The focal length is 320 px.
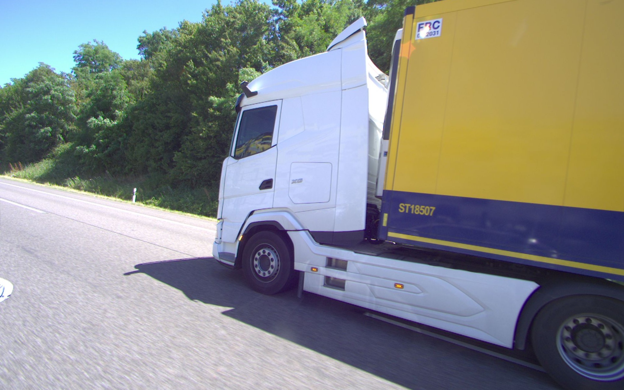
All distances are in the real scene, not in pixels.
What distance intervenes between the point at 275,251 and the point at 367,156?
1984 mm

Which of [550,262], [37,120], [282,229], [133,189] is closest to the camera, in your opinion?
[550,262]

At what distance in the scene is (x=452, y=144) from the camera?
376 cm

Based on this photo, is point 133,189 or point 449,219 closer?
point 449,219

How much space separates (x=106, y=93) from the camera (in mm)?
31831

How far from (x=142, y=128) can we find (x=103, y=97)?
884 cm

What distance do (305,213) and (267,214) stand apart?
724 millimetres

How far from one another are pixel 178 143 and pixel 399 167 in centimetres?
2900

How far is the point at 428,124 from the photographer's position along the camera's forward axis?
3.89 meters

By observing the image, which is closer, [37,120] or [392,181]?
[392,181]

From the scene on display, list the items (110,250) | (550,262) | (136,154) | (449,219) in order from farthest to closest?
(136,154), (110,250), (449,219), (550,262)

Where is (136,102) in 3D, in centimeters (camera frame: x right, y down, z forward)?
(-1966, -1084, 3566)

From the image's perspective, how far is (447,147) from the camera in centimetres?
400

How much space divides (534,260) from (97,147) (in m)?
37.9

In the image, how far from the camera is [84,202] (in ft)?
58.3

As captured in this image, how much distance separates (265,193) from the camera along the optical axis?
17.1 feet

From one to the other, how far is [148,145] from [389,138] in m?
29.8

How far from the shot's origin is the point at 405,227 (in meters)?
4.00

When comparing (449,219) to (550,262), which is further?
(449,219)

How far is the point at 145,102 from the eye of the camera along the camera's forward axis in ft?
94.3

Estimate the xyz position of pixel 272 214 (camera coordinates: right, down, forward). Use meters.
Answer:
(-0.65, 0.16, 5.10)

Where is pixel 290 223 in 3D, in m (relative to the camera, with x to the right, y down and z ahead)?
(-0.36, 0.29, 4.90)

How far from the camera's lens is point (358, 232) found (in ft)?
14.1
